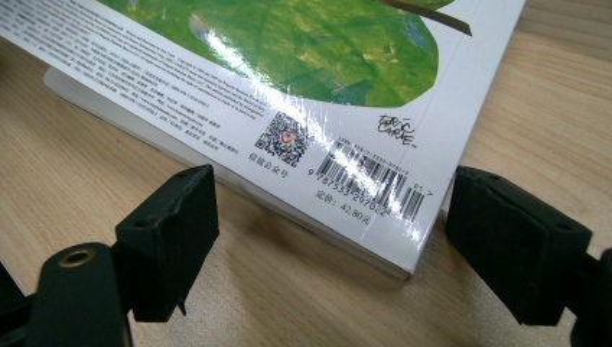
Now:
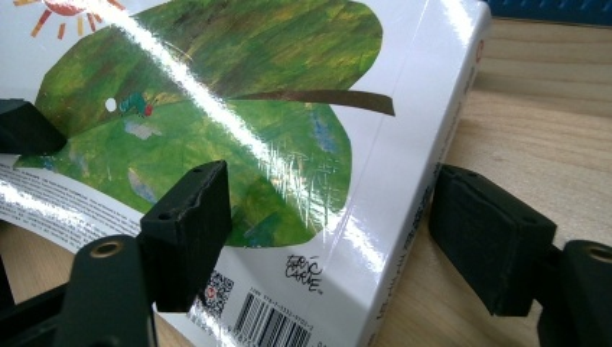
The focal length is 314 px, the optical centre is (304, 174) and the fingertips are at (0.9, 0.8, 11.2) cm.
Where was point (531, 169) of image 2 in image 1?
[559, 94]
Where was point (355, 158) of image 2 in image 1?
[441, 56]
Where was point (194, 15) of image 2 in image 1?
out of view
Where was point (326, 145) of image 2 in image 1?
[417, 41]
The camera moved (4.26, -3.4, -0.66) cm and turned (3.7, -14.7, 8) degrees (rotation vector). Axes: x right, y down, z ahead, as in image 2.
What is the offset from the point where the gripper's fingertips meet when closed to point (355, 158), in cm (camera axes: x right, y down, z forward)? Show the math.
Same point in image 1: (441, 56)
Lens distortion: small
Corrected for the turn = (441, 56) rotated by (-3.7, 14.7, -8) degrees = (526, 36)
Parallax in x = 526 − 355 = 171 px
Pixels from centre = 526 − 304 = 222 px
Depth = (focal length × move right − pixels from centre × move ahead) ÷ parallax = (314 × 4.26 − 222 × (-0.66)) ÷ 171 = (1337.64 − (-146.52)) ÷ 171 = 1484.16 ÷ 171 = 8.7 cm
Right of the camera = (x − centre x) × depth ÷ focal length = (355 − 304) × 8.7 ÷ 314 = 1.4 cm
Down from the camera = (y − centre y) × depth ÷ focal length = (158 − 174) × 8.7 ÷ 314 = -0.4 cm
From the fingertips = (right, down, depth) − fingertips = (1.4, -0.4, 8.7) − (0.9, 0.8, 11.2) = (0.5, -1.2, -2.5) cm
Would closing now pinch that exact spot? no
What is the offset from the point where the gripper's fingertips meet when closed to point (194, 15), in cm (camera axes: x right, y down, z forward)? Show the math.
Same point in image 1: out of view, so can't triangulate
Depth by eye ≈ 11.5 cm
Right of the camera = (x − centre x) × depth ÷ focal length = (194 − 304) × 11.5 ÷ 314 = -4.0 cm
Down from the camera = (y − centre y) × depth ÷ focal length = (15 − 174) × 11.5 ÷ 314 = -5.8 cm
From the fingertips = (right, down, depth) − fingertips = (-4.0, -5.8, 11.5) − (0.9, 0.8, 11.2) = (-4.9, -6.6, 0.3) cm
Would closing now pinch that exact spot? no
